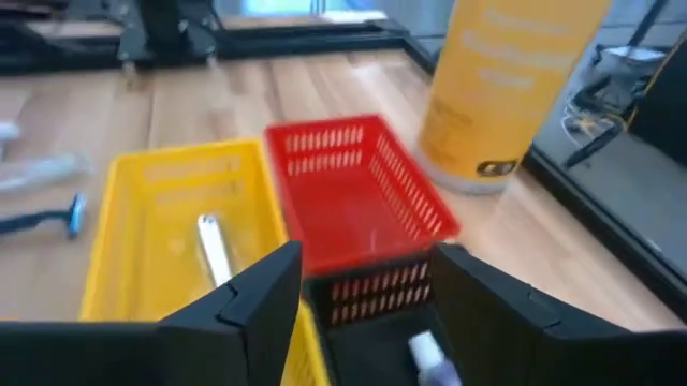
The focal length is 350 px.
remaining end effector advance to the black basket at (376, 338) (millimeters) ... 92
the black basket at (376, 338) horizontal side vs hand ... right
gripper-frame vertical shift to the black basket at (376, 338) (millimeters; use signs: + is down) ... +119
